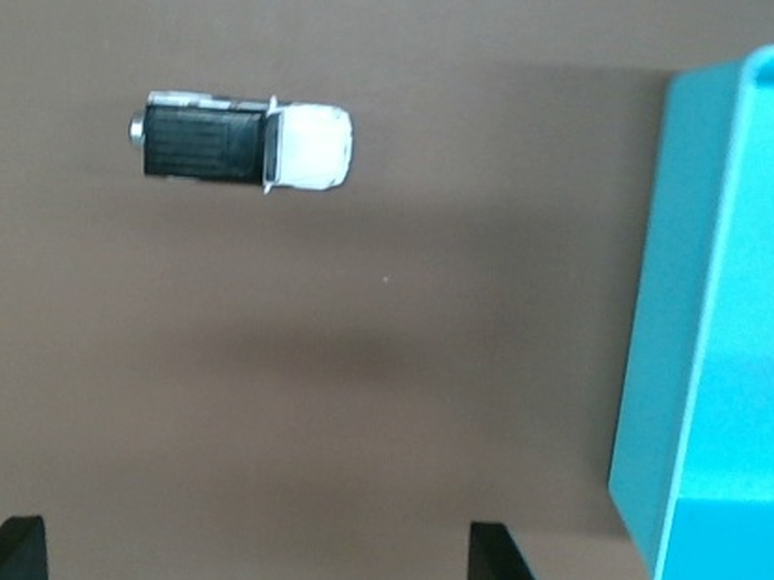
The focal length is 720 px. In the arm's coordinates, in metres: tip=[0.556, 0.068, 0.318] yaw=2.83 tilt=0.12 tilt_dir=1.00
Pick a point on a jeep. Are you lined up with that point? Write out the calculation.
Jeep: pixel (246, 145)
Spot straight below the gripper: (305, 255)
Gap right in the image: about -0.031 m
Gap up in the image: about 0.075 m
Image right, in the arm's axes = (cos(yaw), sin(yaw)) = (cos(2.83), sin(2.83)) = (-0.952, 0.307)
Image up, in the arm's axes = (-sin(yaw), cos(yaw)) = (-0.307, -0.952)
Move = gap right * image right + gap up * image up = -0.031 * (-0.952, 0.307) + 0.075 * (-0.307, -0.952) = (0.006, -0.081) m
New position = tip + move = (0.556, 0.068) + (0.006, -0.081) = (0.562, -0.013) m
Distance to move = sqrt(0.006^2 + (-0.081)^2) = 0.081 m
Lined up (within 0.02 m)? 0.081 >= 0.02, so no
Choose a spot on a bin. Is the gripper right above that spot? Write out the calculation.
Bin: pixel (680, 443)
Spot straight below the gripper: (305, 255)
Gap right in the image: about 0.212 m
Gap up in the image: about -0.091 m
Image right, in the arm's axes = (cos(yaw), sin(yaw)) = (cos(2.83), sin(2.83)) = (-0.952, 0.307)
Image up, in the arm's axes = (-sin(yaw), cos(yaw)) = (-0.307, -0.952)
Move = gap right * image right + gap up * image up = 0.212 * (-0.952, 0.307) + (-0.091) * (-0.307, -0.952) = (-0.174, 0.152) m
New position = tip + move = (0.556, 0.068) + (-0.174, 0.152) = (0.382, 0.220) m
Distance to move = sqrt((-0.174)^2 + 0.152^2) = 0.231 m
Lined up (within 0.02 m)? 0.231 >= 0.02, so no
